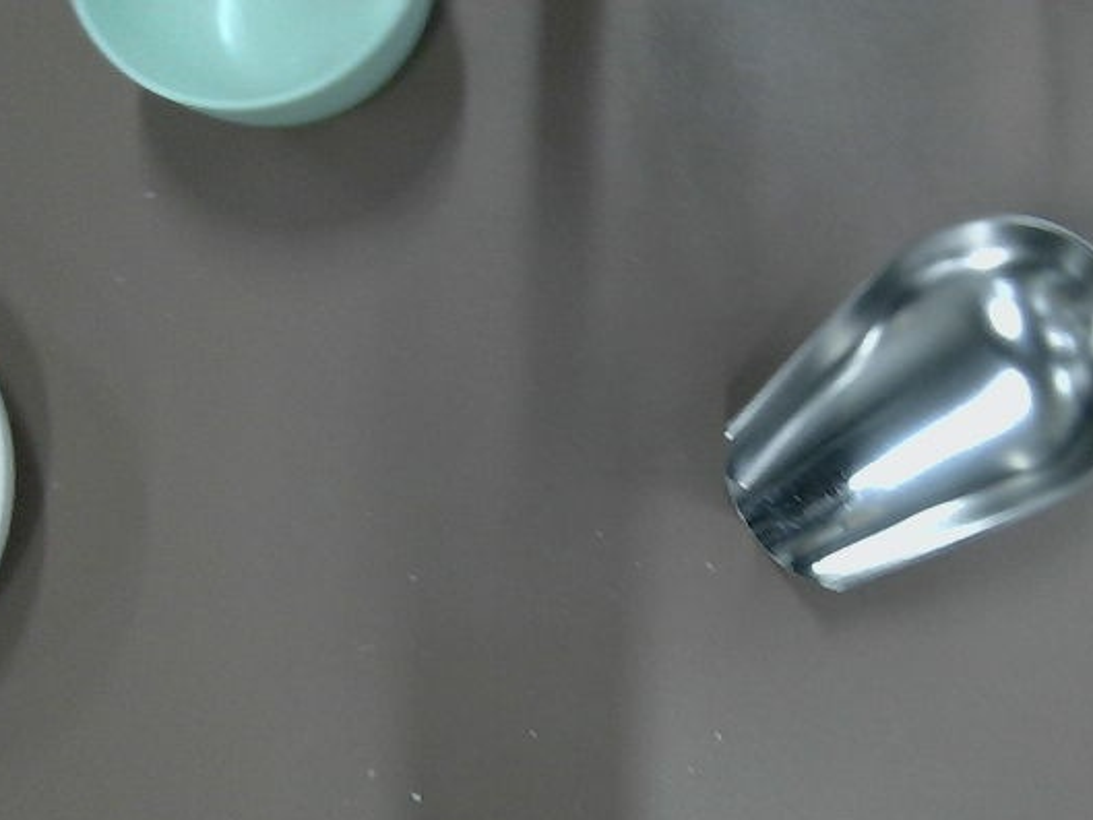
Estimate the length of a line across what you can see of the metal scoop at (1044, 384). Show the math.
Physical size ≈ 9.4 cm
Opposite edges: (977, 219), (1084, 481)
Apparent size = sqrt((1084 - 977)^2 + (481 - 219)^2) = 283 px
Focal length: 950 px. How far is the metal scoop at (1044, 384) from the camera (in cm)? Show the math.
Depth = focal length * physical size / apparent size = 950 * 9.4 / 283 = 31.6 cm
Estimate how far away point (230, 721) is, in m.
0.37
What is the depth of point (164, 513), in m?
0.38
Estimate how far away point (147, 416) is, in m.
0.38
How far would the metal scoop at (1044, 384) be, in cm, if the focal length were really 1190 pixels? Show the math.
Depth = focal length * physical size / apparent size = 1190 * 9.4 / 283 = 39.5 cm
